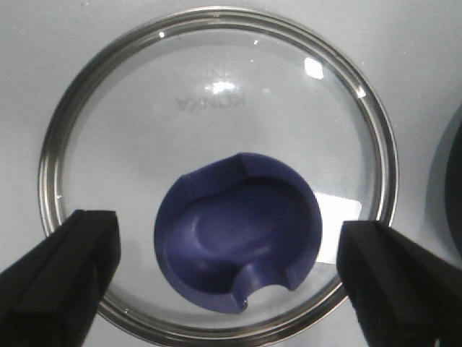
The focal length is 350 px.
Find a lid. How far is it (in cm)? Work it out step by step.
Position in the image: (203, 86)
Edges: (124, 36), (317, 320)
Span in the image = √((317 - 124)² + (320 - 36)²) = 343 px
Real span ≈ 17.7 cm
Depth = focal length × real span / span in the image = 350 × 17.7 / 343 = 18.1 cm
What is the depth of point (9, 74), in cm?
16.8
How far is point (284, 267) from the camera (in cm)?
13.5
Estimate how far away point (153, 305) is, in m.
0.195
